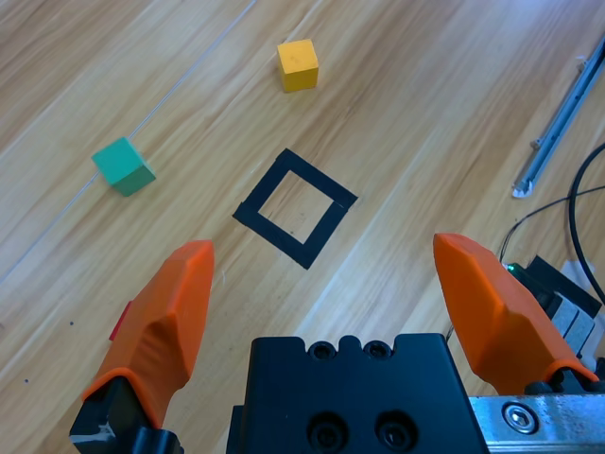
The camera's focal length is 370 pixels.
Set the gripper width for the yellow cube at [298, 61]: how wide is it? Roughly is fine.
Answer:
Probably around 4 centimetres.
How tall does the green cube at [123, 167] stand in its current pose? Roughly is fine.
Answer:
I'd say 4 centimetres.
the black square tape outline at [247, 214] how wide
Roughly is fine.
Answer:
It measures about 10 centimetres.
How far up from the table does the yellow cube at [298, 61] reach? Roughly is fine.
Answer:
It's 4 centimetres tall.
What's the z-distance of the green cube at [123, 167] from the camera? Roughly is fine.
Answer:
38 centimetres from the camera.
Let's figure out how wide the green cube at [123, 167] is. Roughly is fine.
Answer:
Approximately 4 centimetres.
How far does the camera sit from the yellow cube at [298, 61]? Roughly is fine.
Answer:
Roughly 42 centimetres.
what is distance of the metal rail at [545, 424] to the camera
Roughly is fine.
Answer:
7 centimetres, roughly.
